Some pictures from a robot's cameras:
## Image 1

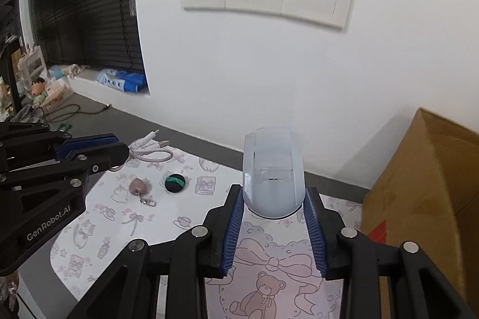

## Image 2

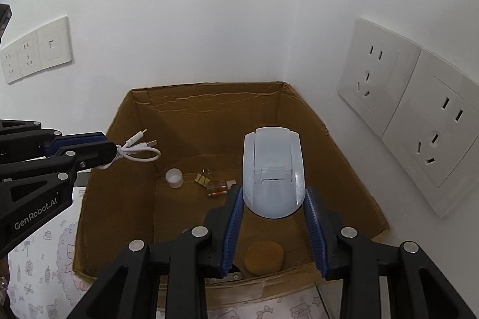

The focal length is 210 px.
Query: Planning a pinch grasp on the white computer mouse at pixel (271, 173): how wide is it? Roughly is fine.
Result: 4 cm
